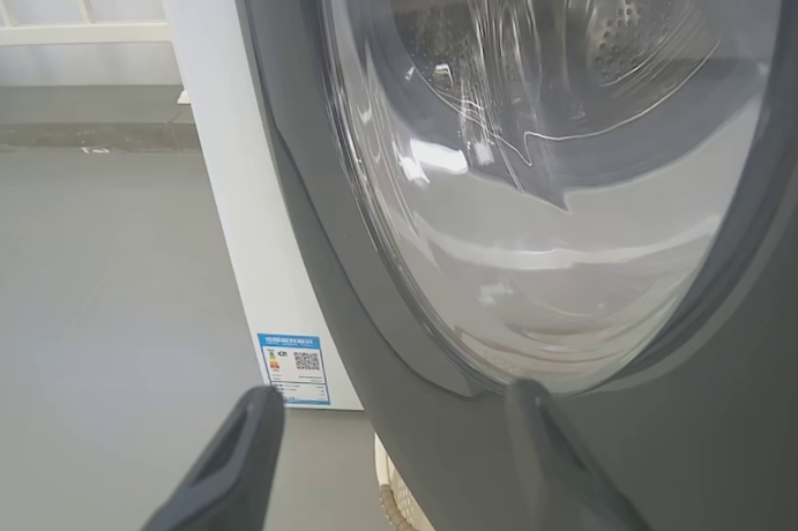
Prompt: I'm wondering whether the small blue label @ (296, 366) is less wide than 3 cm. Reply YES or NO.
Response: NO

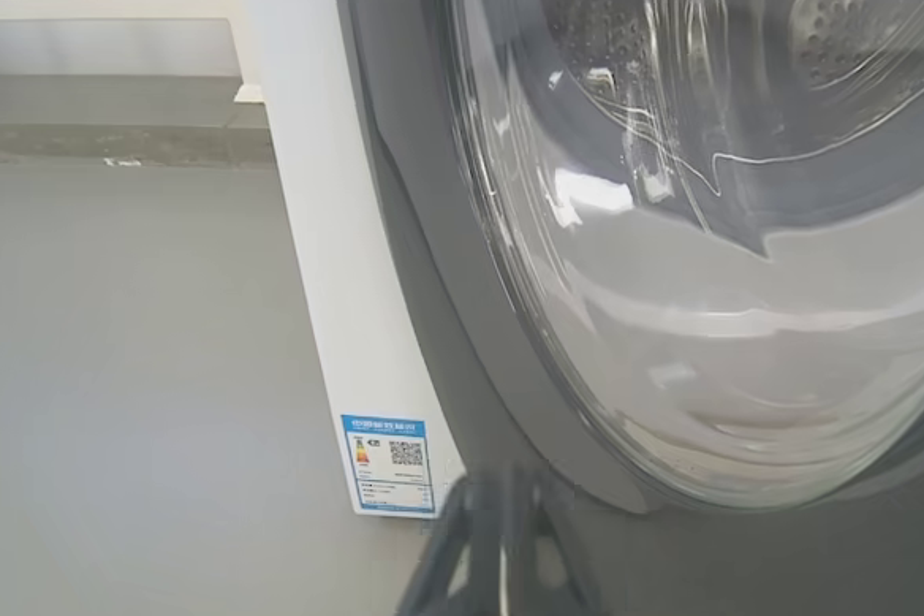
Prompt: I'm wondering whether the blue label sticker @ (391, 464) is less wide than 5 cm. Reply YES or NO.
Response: NO

